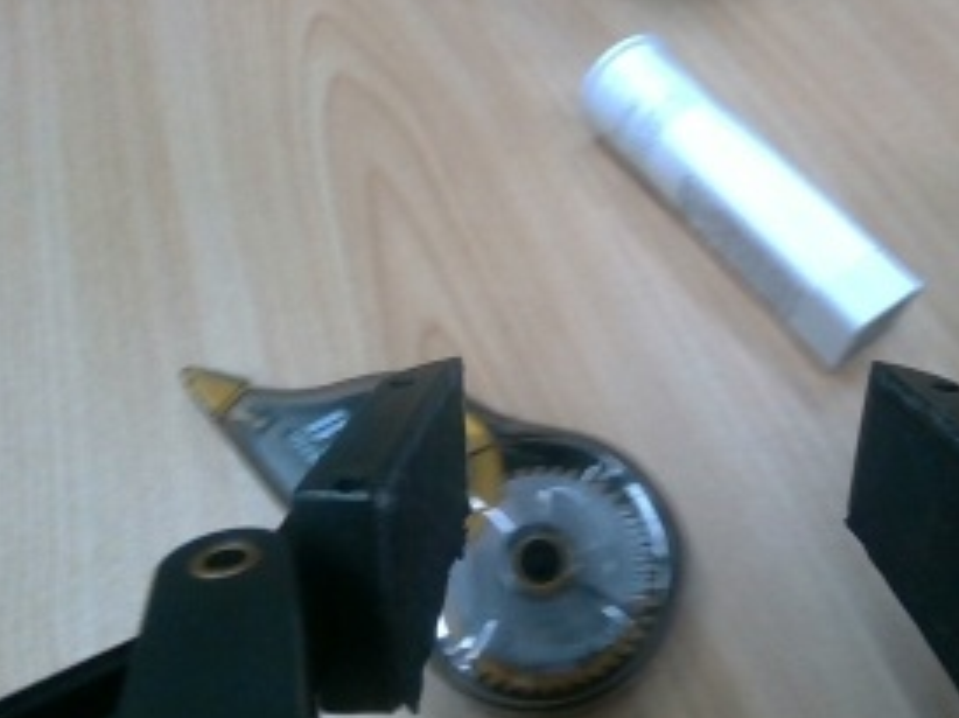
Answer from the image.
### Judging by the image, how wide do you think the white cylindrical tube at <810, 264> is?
2.2 cm

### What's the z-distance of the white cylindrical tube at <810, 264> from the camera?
15.6 cm

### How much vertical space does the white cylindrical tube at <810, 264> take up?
2.5 cm

